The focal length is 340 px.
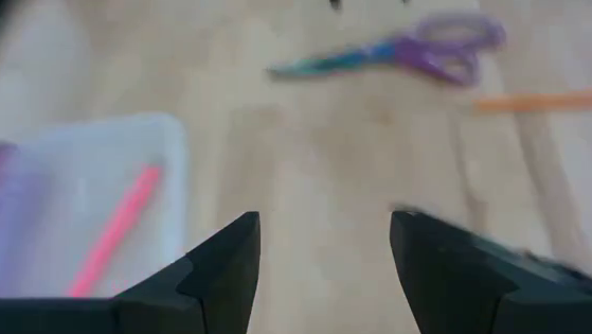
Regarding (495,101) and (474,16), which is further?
(474,16)

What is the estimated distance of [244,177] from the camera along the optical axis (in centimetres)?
27.2

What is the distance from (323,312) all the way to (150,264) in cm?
12.8

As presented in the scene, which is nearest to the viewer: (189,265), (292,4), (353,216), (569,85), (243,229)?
(189,265)

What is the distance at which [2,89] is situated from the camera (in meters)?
0.352

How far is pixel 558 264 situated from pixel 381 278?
0.361ft

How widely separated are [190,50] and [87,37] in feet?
0.416

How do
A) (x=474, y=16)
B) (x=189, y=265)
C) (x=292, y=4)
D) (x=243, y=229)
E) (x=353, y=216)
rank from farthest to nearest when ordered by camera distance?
(x=292, y=4) > (x=474, y=16) > (x=353, y=216) > (x=243, y=229) > (x=189, y=265)

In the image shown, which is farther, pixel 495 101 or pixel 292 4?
pixel 292 4

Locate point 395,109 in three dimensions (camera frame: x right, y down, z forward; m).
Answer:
(0.082, -0.047, 0.283)

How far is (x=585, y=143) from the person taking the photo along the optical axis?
250 millimetres

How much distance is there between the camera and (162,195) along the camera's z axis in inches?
10.61

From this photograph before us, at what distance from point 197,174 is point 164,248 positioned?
6.3 cm

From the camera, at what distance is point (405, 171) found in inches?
10.14

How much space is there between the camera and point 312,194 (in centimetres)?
25.8

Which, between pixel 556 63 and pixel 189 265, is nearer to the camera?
pixel 189 265

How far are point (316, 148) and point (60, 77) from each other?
0.278 metres

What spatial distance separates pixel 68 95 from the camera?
33.6 cm

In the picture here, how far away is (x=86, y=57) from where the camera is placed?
35.7 cm

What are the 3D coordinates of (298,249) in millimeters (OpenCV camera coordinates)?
(1, 58, 241)

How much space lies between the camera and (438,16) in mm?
324

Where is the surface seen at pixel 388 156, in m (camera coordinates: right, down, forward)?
(0.071, -0.008, 0.265)

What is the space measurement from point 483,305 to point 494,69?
11.19 inches
